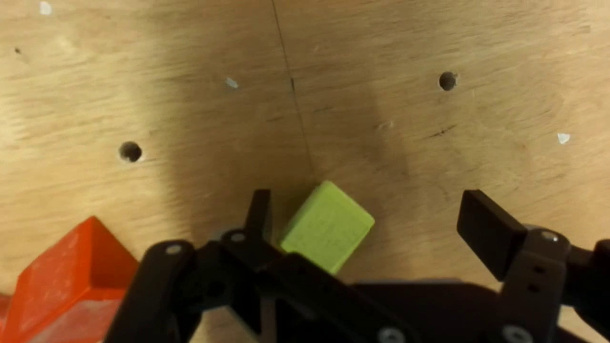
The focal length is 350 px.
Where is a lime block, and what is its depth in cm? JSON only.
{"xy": [329, 226], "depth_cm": 14.4}
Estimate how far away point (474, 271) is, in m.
0.189
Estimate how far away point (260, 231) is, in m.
0.123
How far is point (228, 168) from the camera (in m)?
0.166
